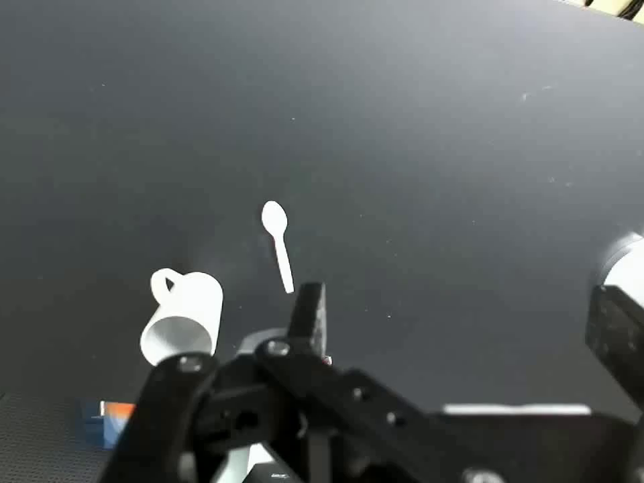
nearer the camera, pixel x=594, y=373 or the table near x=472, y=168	table near x=472, y=168
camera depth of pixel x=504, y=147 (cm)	65.7
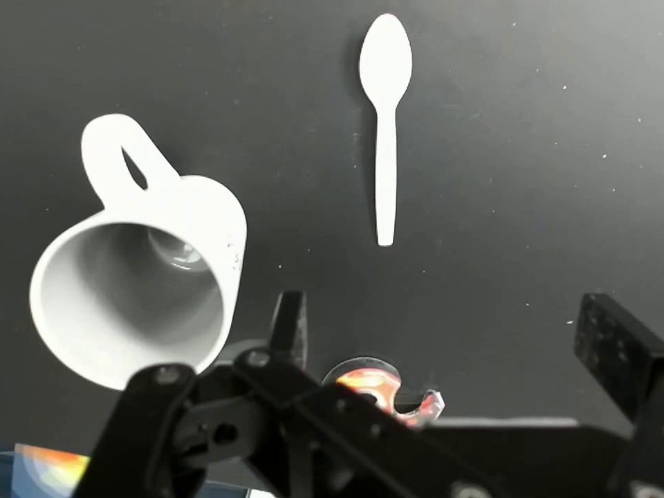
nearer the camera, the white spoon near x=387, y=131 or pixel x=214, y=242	pixel x=214, y=242
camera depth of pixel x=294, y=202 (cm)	34.1
